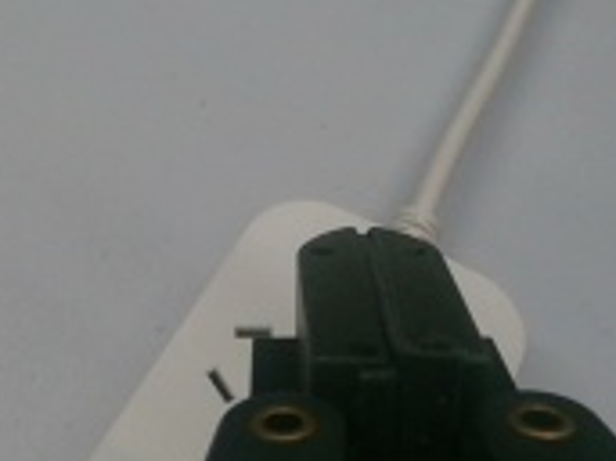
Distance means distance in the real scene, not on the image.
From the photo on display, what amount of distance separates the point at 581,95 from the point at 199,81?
0.125 metres

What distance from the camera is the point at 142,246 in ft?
0.674

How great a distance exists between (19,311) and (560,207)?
6.06 inches

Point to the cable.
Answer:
(495, 59)

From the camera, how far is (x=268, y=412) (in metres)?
0.071

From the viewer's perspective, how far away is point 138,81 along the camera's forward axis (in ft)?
0.783

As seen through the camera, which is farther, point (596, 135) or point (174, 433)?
point (596, 135)

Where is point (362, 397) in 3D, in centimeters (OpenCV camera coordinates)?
(0.5, 1.6, 7.5)

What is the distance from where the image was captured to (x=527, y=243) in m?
0.225

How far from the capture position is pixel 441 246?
0.721 feet

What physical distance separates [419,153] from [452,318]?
159 mm

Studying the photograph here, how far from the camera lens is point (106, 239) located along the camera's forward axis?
0.672 ft

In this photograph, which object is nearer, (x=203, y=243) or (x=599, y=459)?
(x=599, y=459)

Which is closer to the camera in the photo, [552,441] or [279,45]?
[552,441]

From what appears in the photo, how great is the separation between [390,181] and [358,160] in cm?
1.2

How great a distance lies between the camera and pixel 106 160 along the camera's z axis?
0.220 metres

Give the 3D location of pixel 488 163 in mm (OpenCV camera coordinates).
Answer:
(54, -20, 240)

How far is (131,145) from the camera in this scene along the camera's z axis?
224 millimetres

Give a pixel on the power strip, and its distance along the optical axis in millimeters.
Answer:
[264, 286], 168 millimeters
